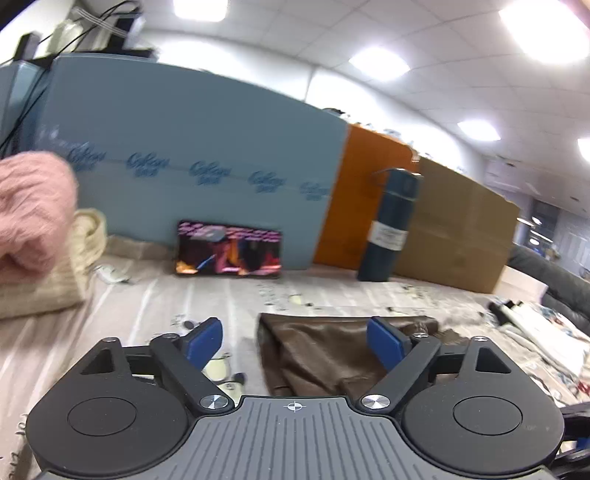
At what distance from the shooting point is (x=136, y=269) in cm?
29.6

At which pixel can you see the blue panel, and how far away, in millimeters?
(192, 148), 320 millimeters

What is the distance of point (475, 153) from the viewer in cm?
465.0

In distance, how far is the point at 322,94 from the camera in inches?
144.78

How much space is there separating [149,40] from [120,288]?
14.208 ft

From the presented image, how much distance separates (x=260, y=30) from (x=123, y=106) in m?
3.746

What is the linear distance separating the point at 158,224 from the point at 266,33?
3.851 meters

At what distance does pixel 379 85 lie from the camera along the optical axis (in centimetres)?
377.5

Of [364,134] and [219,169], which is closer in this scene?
[219,169]

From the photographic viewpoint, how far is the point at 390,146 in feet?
1.552

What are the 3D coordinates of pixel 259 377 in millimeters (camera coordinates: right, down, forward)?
(-28, 90, 187)

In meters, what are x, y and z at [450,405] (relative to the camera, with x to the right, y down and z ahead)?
(0.038, 0.037, 0.054)

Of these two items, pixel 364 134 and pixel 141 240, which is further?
pixel 364 134

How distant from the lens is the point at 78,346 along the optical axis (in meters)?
0.156

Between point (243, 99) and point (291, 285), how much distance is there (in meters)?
0.267

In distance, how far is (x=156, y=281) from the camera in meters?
0.285

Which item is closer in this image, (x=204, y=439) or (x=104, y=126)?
(x=204, y=439)

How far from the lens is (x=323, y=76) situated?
3591 millimetres
